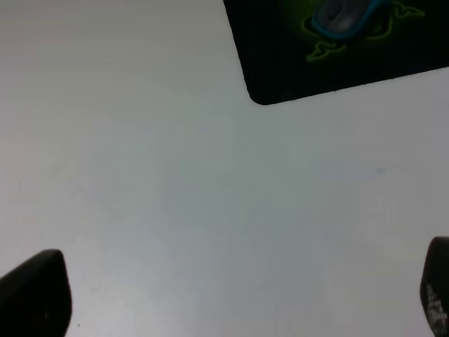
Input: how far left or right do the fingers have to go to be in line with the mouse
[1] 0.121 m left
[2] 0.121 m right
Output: 2
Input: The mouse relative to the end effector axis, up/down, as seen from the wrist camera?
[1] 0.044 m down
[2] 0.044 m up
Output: 2
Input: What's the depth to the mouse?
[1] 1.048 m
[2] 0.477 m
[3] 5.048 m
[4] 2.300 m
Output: 2
